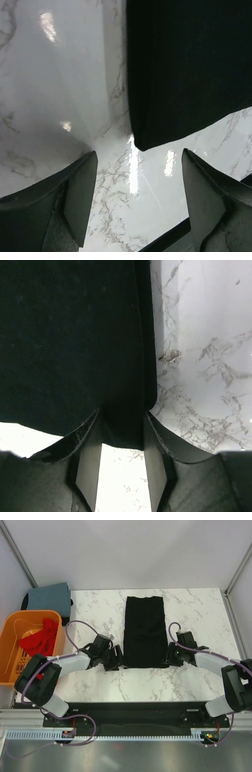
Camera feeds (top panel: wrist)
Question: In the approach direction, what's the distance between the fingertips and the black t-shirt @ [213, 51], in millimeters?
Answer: Approx. 61 mm

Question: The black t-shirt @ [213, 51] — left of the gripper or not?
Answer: No

